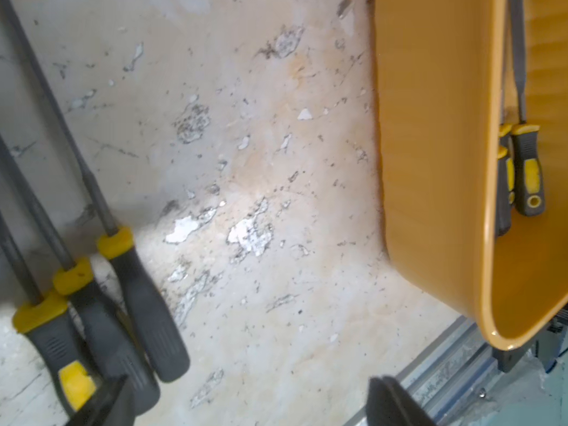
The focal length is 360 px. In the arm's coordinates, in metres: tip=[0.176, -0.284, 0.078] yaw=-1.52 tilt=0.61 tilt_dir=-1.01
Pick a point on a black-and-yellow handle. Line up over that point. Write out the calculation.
Black-and-yellow handle: pixel (530, 197)
Where the gripper would land: (173, 290)
Error right in the picture ≈ 0.248 m
Error up in the picture ≈ 0.014 m
Picture right, in the arm's axes = (cos(yaw), sin(yaw)) = (cos(-1.52), sin(-1.52)) = (0.051, -0.999)
Picture up, in the arm's axes = (-sin(yaw), cos(yaw)) = (0.999, 0.051)
Move = error right · picture right + error up · picture up = 0.248 · (0.051, -0.999) + 0.014 · (0.999, 0.051) = (0.027, -0.247) m
Goal = tip + move = (0.176, -0.284) + (0.027, -0.247) = (0.203, -0.531) m
Distance to move = √(0.027² + (-0.247)²) = 0.248 m
Lined up already (within 0.02 m)? 0.248 ≥ 0.02, so no
